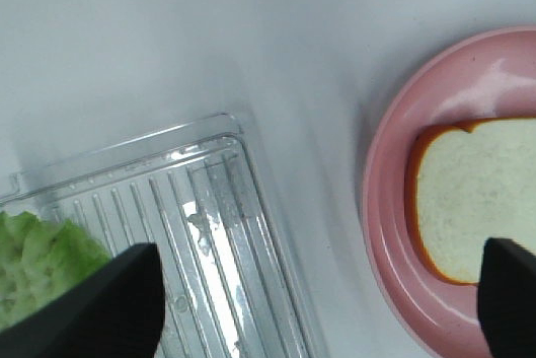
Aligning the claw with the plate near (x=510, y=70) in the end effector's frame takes 12 cm to the right and 0 cm up.
